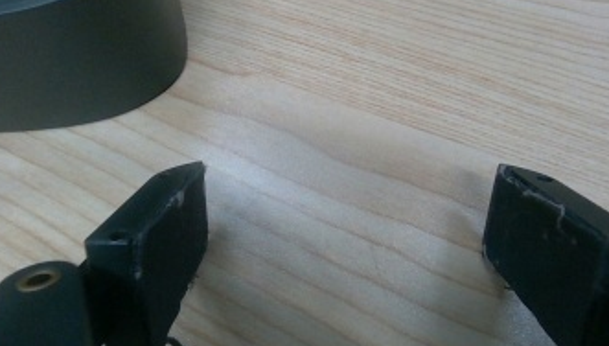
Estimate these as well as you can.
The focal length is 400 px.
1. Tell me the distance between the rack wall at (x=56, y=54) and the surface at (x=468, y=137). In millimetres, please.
Around 153 mm.
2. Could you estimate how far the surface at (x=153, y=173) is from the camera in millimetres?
Around 157 mm.
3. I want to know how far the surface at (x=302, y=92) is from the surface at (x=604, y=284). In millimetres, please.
Around 126 mm.
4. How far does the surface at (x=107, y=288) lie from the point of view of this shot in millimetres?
Around 72 mm.
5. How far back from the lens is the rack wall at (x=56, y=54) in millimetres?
Around 133 mm.
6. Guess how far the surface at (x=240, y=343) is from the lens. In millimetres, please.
Around 129 mm.
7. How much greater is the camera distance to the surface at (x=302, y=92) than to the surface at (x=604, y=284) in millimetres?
Around 101 mm.
